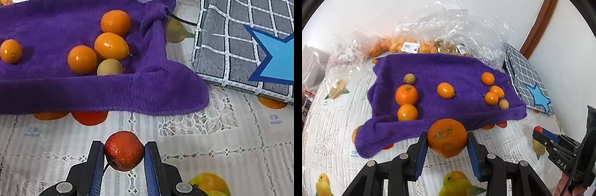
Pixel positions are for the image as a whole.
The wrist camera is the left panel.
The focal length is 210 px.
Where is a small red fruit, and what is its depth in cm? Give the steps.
Position in the image: (124, 151)
Opposite edges: (111, 135), (134, 167)
Span in the image = √((134 − 111)² + (167 − 135)²) = 39 px
Real span ≈ 2.2 cm
Distance = focal length × real span ÷ span in the image = 210 × 2.2 ÷ 39 = 11.8 cm
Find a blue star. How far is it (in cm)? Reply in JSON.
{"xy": [273, 40], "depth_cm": 22.8}
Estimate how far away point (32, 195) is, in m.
0.15
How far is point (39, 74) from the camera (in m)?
0.24
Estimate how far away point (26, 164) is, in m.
0.17
